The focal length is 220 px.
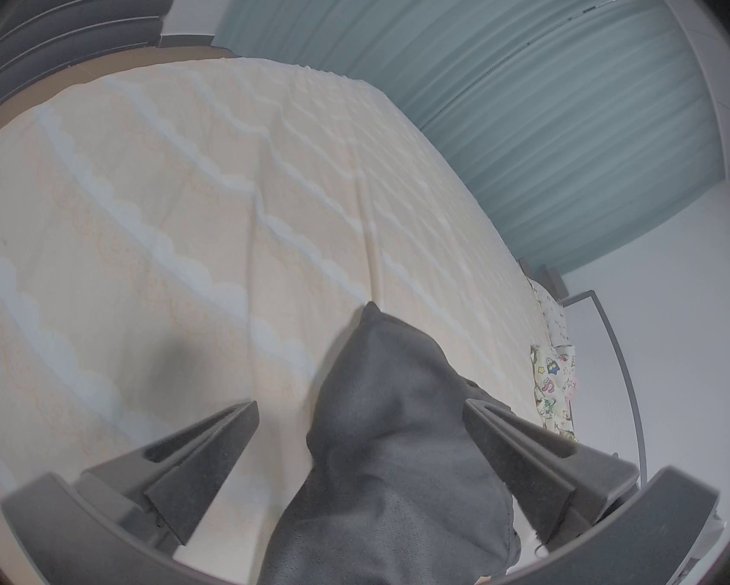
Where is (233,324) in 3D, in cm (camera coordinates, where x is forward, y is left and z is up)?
(10.5, 6.8, -1.7)

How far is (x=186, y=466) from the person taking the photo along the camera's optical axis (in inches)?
1.57

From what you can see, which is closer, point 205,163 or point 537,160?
point 205,163

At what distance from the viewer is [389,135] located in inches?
19.07

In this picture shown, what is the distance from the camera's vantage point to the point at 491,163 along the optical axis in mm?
1220

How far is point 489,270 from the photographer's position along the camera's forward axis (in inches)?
22.37

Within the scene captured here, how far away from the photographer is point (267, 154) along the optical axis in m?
0.17

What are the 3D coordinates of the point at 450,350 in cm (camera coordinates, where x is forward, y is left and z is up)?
(25.0, -10.1, -6.7)

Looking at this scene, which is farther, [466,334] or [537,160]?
[537,160]

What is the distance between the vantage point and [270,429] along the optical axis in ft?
0.31

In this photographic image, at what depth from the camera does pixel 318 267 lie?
0.16 meters

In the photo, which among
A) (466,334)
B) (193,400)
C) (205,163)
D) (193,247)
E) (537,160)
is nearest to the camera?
(193,400)

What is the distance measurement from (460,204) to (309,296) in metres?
0.72

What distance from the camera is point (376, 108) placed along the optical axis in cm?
57.6

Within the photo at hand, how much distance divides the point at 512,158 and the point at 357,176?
149.2cm

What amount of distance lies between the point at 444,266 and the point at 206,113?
13.64 inches

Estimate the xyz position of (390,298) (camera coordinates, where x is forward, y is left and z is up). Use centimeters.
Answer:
(20.8, -2.4, -0.6)

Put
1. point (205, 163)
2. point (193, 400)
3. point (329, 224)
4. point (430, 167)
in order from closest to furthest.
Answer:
point (193, 400), point (205, 163), point (329, 224), point (430, 167)

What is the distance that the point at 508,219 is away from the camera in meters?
1.46

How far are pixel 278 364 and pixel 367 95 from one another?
2.850ft

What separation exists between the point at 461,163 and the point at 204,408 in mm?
1651

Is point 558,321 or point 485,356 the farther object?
point 558,321

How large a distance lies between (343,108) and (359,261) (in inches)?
14.82
